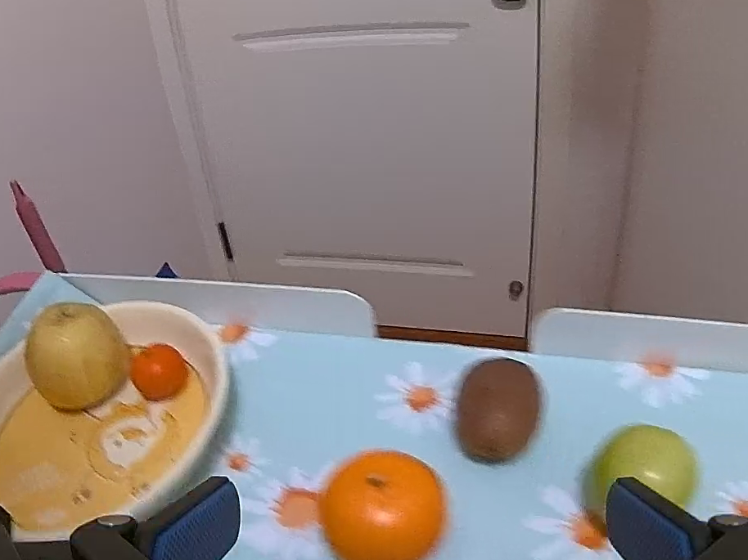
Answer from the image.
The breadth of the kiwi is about forty-eight millimetres.
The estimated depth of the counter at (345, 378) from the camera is three hundred ninety millimetres.
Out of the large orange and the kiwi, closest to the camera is the large orange.
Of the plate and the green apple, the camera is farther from the plate.
